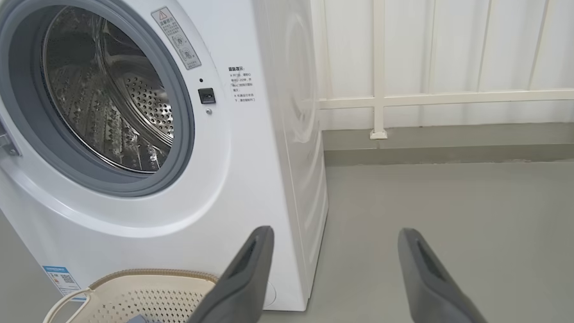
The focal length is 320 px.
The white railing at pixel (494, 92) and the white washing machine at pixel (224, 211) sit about 1024 mm from each other.
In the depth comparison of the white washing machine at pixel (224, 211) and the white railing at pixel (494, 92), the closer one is the white washing machine.
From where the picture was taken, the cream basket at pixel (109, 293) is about 625 mm away.
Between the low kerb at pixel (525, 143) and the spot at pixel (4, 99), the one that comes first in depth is the spot at pixel (4, 99).
